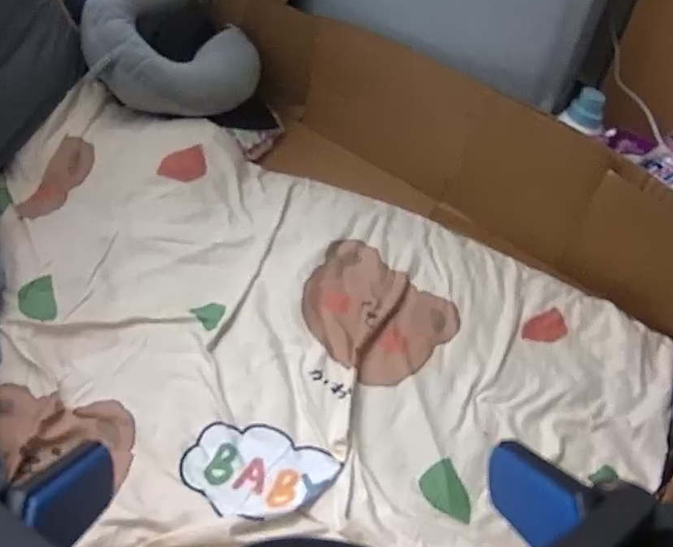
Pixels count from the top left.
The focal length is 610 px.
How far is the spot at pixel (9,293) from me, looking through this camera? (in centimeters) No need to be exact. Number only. 67
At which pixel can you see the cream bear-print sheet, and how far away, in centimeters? (241,253), 79 centimeters
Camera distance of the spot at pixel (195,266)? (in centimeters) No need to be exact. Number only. 76
